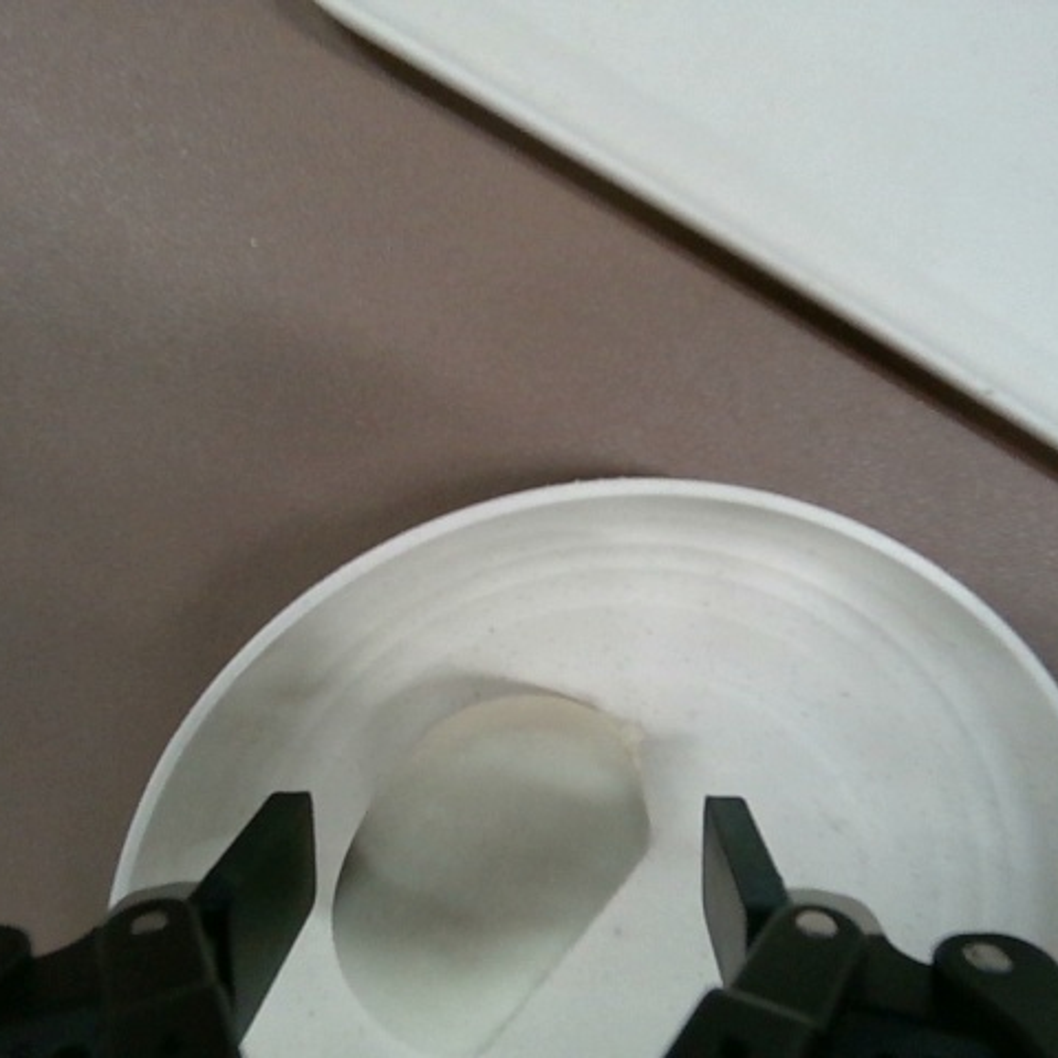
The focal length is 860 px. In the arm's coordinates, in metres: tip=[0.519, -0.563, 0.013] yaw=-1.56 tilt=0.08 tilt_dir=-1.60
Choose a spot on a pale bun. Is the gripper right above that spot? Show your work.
Pale bun: at (488, 838)
Spot straight below the gripper: (506, 861)
Gap right in the image ≈ -0.004 m
Gap up in the image ≈ 0.009 m
Image right, in the arm's axes = (cos(yaw), sin(yaw)) = (cos(-1.56), sin(-1.56)) = (0.011, -1.000)
Image up, in the arm's axes = (-sin(yaw), cos(yaw)) = (1.000, 0.011)
Move = gap right * image right + gap up * image up = -0.004 * (0.011, -1.000) + 0.009 * (1.000, 0.011) = (0.009, 0.004) m
Target = tip + move = (0.519, -0.563) + (0.009, 0.004) = (0.528, -0.559) m
Length of the move = sqrt(0.009^2 + 0.004^2) = 0.010 m
Lined up (within 0.02 m)? 0.010 < 0.02, so yes
